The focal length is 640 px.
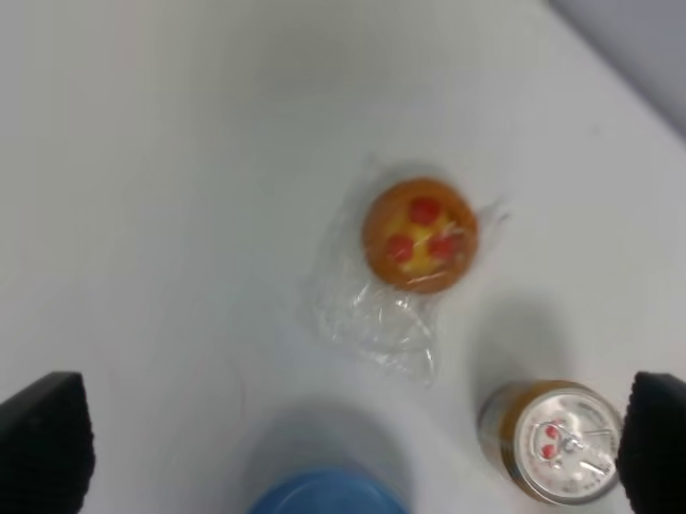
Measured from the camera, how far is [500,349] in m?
0.440

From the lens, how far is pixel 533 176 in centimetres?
46.5

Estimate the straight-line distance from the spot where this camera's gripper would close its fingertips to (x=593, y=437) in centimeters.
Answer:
26.8

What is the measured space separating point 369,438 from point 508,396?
97mm

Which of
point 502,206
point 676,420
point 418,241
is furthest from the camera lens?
point 502,206

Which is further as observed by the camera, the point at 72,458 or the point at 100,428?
the point at 100,428

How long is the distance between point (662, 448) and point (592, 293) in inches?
14.32

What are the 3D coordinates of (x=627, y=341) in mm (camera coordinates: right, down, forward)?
(195, 54, 443)

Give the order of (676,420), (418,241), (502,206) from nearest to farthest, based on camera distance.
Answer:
(676,420) < (418,241) < (502,206)

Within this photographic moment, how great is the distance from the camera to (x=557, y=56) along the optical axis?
48.2 cm

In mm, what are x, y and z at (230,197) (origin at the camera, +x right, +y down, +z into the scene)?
(-78, -45, 459)

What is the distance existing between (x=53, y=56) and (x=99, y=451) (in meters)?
0.277

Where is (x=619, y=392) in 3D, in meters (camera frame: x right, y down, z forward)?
(0.186, 0.088, 0.436)

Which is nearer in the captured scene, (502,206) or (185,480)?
(185,480)

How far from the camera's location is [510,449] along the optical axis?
0.351 metres

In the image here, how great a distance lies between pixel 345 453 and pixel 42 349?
20.9cm

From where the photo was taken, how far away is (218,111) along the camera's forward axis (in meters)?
0.467

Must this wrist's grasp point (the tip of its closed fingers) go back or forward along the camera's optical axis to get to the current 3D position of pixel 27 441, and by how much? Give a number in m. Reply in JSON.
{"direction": "back", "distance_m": 0.023}

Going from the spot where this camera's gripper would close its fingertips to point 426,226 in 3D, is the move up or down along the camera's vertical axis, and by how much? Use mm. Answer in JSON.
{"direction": "up", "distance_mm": 53}

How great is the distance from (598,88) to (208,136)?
288mm

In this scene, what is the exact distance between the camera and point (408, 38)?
482 millimetres

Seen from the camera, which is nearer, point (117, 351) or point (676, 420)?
point (676, 420)

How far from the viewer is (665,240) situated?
0.459m

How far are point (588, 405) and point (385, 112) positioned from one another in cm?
24.3

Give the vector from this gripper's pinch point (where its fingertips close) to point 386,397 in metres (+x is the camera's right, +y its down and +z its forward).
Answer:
(0.026, 0.061, 0.312)

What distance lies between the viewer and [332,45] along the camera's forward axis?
479 mm

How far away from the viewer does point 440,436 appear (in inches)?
17.06
